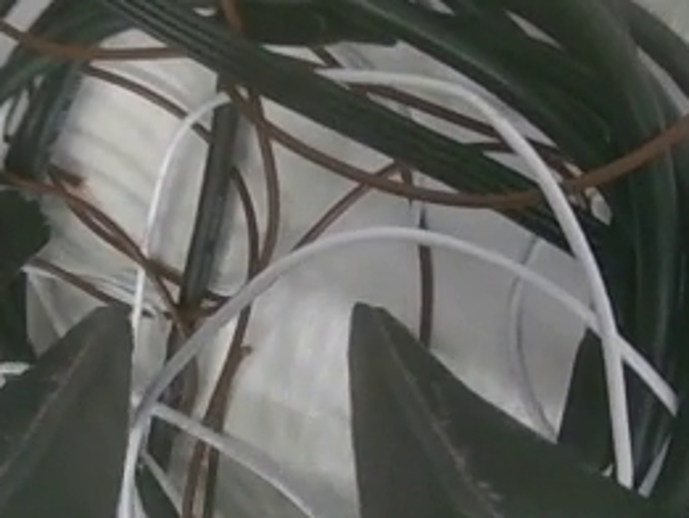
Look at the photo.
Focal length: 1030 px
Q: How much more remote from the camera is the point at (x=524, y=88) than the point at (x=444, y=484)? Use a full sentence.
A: How much farther the point at (x=524, y=88) is than the point at (x=444, y=484) from the camera: 7.1 centimeters.
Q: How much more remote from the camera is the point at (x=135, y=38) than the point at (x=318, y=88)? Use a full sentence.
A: How much farther the point at (x=135, y=38) is than the point at (x=318, y=88) from the camera: 3.8 centimeters.
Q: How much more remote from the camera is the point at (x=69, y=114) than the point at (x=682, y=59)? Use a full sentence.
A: How much farther the point at (x=69, y=114) is than the point at (x=682, y=59) from the camera: 4.6 centimeters.
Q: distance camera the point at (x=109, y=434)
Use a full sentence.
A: Along the camera's viewing axis, the point at (x=109, y=434) is 12.3 centimeters out.
